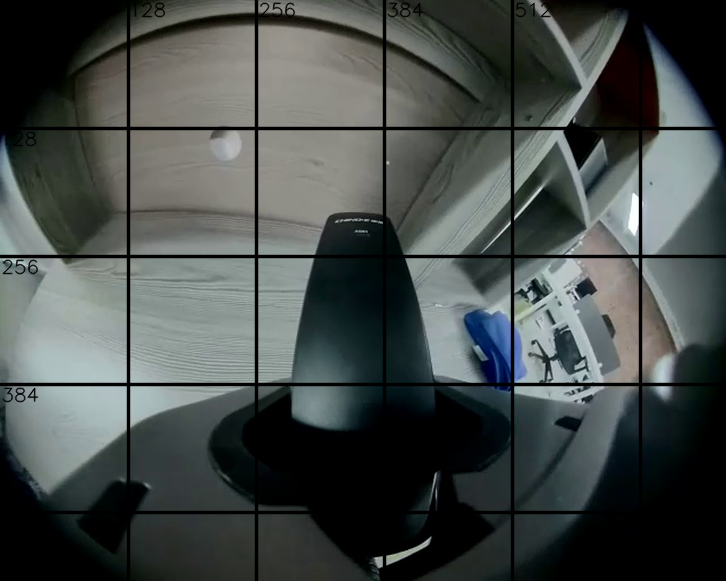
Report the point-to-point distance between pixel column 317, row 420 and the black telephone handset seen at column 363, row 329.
Somewhere around 46 mm.
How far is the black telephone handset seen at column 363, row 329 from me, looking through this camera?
It's about 82 mm away.
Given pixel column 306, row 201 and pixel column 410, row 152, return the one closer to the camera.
Should be pixel column 410, row 152.
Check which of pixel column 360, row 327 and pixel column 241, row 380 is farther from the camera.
I think pixel column 241, row 380.
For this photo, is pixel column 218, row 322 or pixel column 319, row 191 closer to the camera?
I'd say pixel column 218, row 322.
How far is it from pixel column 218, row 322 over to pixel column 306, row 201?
It comes to 206 mm.
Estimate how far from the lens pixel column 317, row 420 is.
Maybe 62 mm.
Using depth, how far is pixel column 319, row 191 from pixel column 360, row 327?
It's about 233 mm.
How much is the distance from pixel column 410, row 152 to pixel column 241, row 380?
My estimate is 332 mm.
